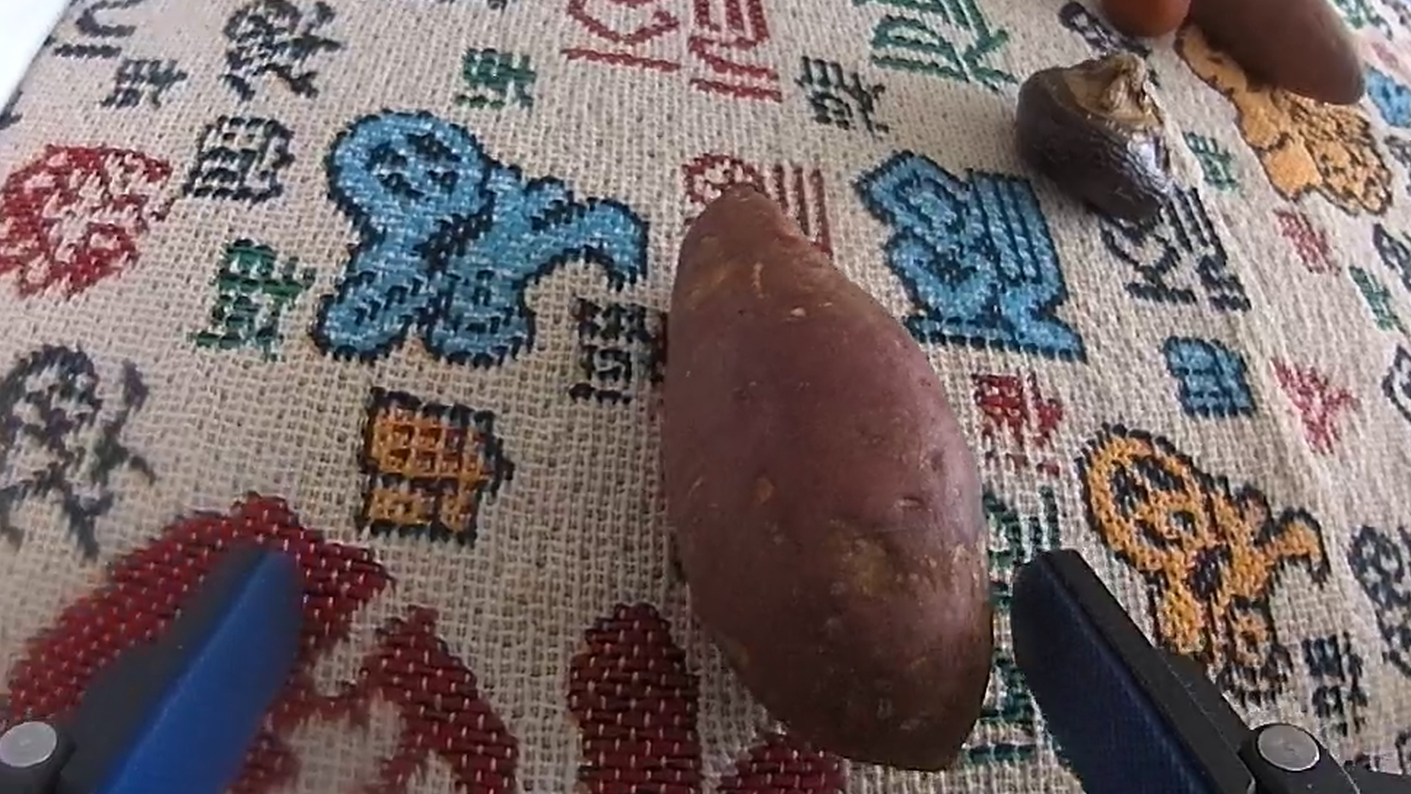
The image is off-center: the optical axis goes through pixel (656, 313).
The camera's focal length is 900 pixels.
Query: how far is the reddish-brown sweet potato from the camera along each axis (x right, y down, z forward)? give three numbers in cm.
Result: (1.8, 2.0, 9.6)
